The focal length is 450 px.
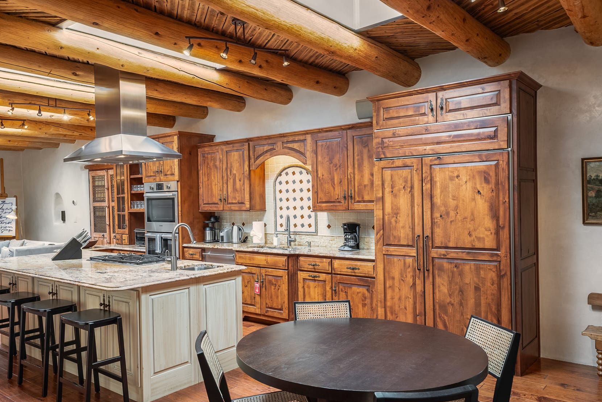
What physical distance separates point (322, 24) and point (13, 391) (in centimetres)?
383

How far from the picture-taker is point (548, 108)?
421 centimetres

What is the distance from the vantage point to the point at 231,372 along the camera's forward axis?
157 inches

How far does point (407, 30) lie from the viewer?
3.94 m

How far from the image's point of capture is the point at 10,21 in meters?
3.32

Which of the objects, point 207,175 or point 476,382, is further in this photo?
point 207,175

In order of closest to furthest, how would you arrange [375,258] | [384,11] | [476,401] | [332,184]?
[476,401] → [384,11] → [375,258] → [332,184]

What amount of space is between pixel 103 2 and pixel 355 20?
77.9 inches

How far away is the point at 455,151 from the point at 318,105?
2191 mm

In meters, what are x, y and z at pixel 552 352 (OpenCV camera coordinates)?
(2.29, 1.38, 4.25)

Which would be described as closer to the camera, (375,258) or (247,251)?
(375,258)

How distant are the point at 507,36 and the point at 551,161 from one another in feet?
4.05

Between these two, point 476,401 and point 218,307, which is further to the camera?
point 218,307

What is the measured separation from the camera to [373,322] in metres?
2.72

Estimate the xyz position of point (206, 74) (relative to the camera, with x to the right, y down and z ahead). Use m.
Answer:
(-1.02, -1.36, 4.83)

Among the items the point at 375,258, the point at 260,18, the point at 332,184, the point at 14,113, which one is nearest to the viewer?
the point at 260,18

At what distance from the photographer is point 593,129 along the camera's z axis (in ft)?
13.2

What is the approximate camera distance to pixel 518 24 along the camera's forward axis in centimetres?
400

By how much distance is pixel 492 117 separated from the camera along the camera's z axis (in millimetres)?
3815

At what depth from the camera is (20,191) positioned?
36.0 ft

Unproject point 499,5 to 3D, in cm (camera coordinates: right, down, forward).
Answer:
(129, -128, 303)

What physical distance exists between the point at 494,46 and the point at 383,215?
1780 mm

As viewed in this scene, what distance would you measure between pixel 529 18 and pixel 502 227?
5.77 ft
